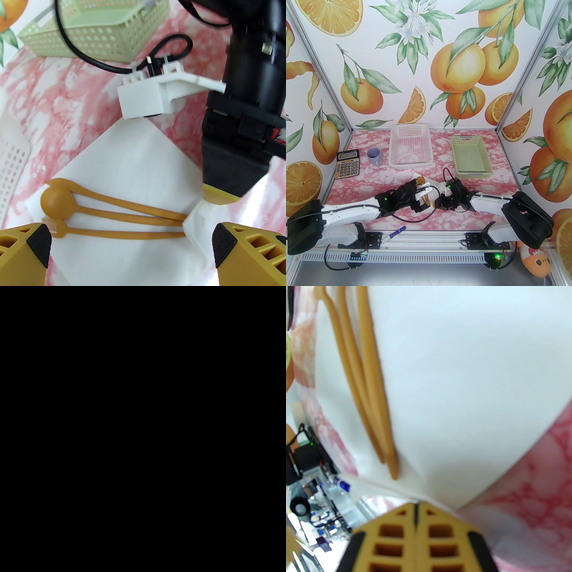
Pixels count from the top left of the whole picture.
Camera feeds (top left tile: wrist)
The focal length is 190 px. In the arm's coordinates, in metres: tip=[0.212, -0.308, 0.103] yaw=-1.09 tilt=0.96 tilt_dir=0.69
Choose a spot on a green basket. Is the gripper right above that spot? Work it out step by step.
Green basket: pixel (96, 36)
Going straight down, the gripper lands at: (148, 229)
Offset right in the picture ≈ -0.049 m
Offset up in the picture ≈ 0.246 m
Picture right, in the arm's axes = (cos(yaw), sin(yaw)) = (cos(-1.09), sin(-1.09)) = (0.462, -0.887)
Picture up, in the arm's axes = (-sin(yaw), cos(yaw)) = (0.887, 0.462)
Move = offset right · picture right + offset up · picture up = -0.049 · (0.462, -0.887) + 0.246 · (0.887, 0.462) = (0.196, 0.157) m
New position = tip + move = (0.212, -0.308) + (0.196, 0.157) = (0.408, -0.151) m
Length of the move = √(0.196² + 0.157²) = 0.251 m
Lined up (within 0.02 m)? 0.251 ≥ 0.02, so no
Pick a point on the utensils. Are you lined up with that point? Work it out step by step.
Utensils: pixel (57, 202)
Going straight down, the gripper lands at: (148, 229)
Offset right in the picture ≈ -0.097 m
Offset up in the picture ≈ 0.028 m
Picture right, in the arm's axes = (cos(yaw), sin(yaw)) = (cos(-1.09), sin(-1.09)) = (0.462, -0.887)
Picture up, in the arm's axes = (-sin(yaw), cos(yaw)) = (0.887, 0.462)
Move = offset right · picture right + offset up · picture up = -0.097 · (0.462, -0.887) + 0.028 · (0.887, 0.462) = (-0.020, 0.099) m
New position = tip + move = (0.212, -0.308) + (-0.020, 0.099) = (0.192, -0.209) m
Length of the move = √((-0.020)² + 0.099²) = 0.101 m
Lined up (within 0.02 m)? 0.101 ≥ 0.02, so no
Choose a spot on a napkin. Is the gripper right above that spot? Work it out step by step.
Napkin: pixel (129, 156)
Going straight down, the gripper lands at: (148, 229)
Offset right in the picture ≈ -0.018 m
Offset up in the picture ≈ 0.083 m
Picture right, in the arm's axes = (cos(yaw), sin(yaw)) = (cos(-1.09), sin(-1.09)) = (0.462, -0.887)
Picture up, in the arm's axes = (-sin(yaw), cos(yaw)) = (0.887, 0.462)
Move = offset right · picture right + offset up · picture up = -0.018 · (0.462, -0.887) + 0.083 · (0.887, 0.462) = (0.065, 0.054) m
New position = tip + move = (0.212, -0.308) + (0.065, 0.054) = (0.277, -0.254) m
Length of the move = √(0.065² + 0.054²) = 0.085 m
Lined up (within 0.02 m)? 0.085 ≥ 0.02, so no
